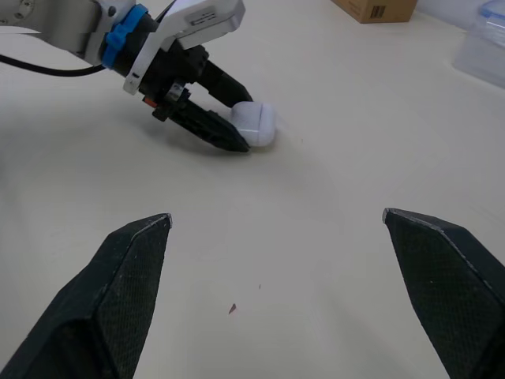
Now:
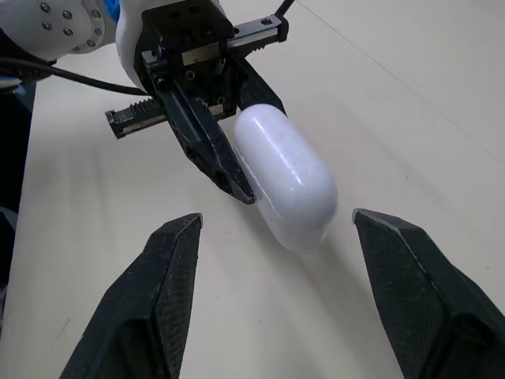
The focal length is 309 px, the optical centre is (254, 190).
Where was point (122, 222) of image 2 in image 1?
[59, 202]
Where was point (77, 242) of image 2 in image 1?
[9, 226]
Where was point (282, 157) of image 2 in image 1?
moved
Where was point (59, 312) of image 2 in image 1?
[1, 290]
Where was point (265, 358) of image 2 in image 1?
[221, 283]
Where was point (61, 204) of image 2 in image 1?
out of view
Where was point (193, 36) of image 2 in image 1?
moved
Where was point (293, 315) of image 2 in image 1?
[239, 249]
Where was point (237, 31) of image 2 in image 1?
moved
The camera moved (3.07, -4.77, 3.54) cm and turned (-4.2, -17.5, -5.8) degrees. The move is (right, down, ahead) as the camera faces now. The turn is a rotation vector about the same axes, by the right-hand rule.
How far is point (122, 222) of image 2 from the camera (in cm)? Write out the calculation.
Match in image 1: (59, 202)
Lens distortion: small
With the camera's turn undone = (59, 202) rotated by (4.2, 17.5, 5.8) degrees = (173, 166)
Shift in y = 166 − 222 = -56 px
Pixels from centre = 166 − 190 = -24 px
Depth = (focal length × move down − pixels from centre × move ahead) / shift = (309 × (-4.77) − (-24) × 3.54) / (-56) = (-1473.93 − (-84.96)) / (-56) = -1388.97 / (-56) = 24.8 cm
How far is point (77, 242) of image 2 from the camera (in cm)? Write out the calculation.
Match in image 1: (9, 226)
Lens distortion: small
With the camera's turn undone = (9, 226) rotated by (4.2, 17.5, 5.8) degrees = (135, 183)
Shift in y = 183 − 242 = -59 px
Pixels from centre = 183 − 190 = -7 px
Depth = (focal length × move down − pixels from centre × move ahead) / shift = (309 × (-4.77) − (-7) × 3.54) / (-59) = (-1473.93 − (-24.78)) / (-59) = -1449.15 / (-59) = 24.6 cm
